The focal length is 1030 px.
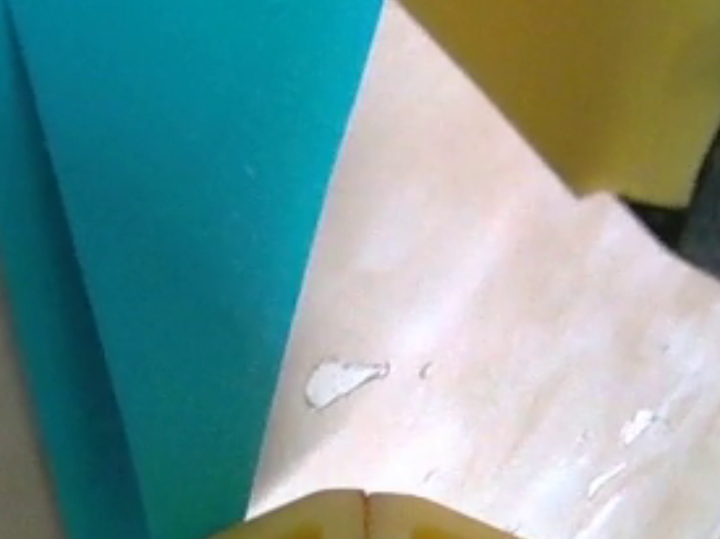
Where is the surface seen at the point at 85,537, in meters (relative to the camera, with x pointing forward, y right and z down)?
(0.084, -0.022, 0.021)

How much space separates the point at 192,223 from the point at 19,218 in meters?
0.014

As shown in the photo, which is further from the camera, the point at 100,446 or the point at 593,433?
the point at 593,433

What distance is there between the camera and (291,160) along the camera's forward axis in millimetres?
81

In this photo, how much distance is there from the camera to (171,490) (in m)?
0.087

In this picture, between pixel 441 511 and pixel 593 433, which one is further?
pixel 593 433

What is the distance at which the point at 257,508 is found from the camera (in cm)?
10.2

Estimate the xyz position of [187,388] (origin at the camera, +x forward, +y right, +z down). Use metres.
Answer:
(0.083, -0.014, 0.009)

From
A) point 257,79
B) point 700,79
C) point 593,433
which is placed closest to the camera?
point 700,79

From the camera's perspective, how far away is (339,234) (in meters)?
0.093

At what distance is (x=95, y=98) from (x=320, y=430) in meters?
0.049

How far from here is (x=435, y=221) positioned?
0.102m

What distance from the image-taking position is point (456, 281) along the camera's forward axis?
0.110 metres

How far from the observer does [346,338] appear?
0.329 ft

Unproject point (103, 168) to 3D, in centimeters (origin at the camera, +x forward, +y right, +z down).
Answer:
(6.9, -1.7, -0.7)

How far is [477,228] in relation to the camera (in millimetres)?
108

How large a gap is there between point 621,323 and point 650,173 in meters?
0.101

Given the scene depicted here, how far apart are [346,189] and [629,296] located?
6.7 centimetres

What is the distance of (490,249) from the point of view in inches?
4.42

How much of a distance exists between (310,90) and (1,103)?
25mm

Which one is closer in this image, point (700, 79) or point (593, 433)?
point (700, 79)

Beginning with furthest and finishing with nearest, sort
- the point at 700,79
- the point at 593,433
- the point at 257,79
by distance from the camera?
the point at 593,433, the point at 257,79, the point at 700,79

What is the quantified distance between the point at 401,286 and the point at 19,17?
0.173 ft
